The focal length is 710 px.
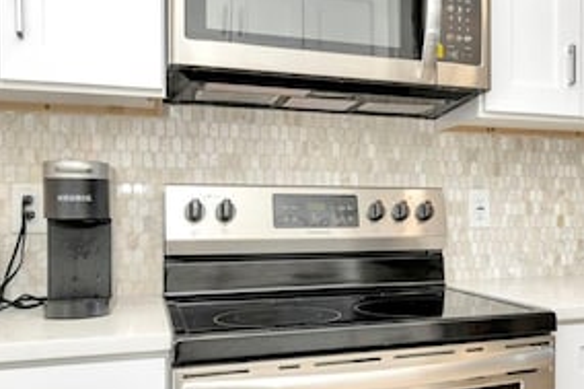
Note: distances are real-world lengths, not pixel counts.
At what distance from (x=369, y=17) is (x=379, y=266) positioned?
2.23 feet

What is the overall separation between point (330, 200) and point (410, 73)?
1.42 ft

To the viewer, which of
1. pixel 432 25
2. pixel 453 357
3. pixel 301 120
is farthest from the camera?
pixel 301 120

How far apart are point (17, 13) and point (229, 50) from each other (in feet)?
1.36

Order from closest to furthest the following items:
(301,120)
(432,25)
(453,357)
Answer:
(453,357) < (432,25) < (301,120)

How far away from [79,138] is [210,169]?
324 millimetres

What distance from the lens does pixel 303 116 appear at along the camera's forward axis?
2069 mm

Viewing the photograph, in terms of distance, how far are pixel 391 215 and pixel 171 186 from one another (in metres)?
0.60

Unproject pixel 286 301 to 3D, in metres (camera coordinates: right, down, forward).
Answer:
(-0.01, 0.27, 1.82)

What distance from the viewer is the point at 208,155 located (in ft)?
6.54

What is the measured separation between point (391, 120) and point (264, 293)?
65 cm

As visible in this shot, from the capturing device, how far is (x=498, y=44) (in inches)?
71.7

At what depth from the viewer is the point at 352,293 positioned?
6.33ft

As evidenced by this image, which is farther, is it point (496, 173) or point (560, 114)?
point (496, 173)

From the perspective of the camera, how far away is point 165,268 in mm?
1898

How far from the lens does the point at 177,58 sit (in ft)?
5.28

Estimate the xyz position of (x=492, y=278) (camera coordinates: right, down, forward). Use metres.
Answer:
(0.63, 0.26, 2.16)

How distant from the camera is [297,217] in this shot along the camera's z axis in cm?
195

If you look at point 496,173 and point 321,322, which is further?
point 496,173

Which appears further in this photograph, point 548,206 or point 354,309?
point 548,206

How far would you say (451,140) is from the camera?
85.7 inches

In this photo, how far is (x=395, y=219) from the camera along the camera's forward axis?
79.8 inches

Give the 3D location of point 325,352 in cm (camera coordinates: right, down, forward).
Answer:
(7, 30, 135)
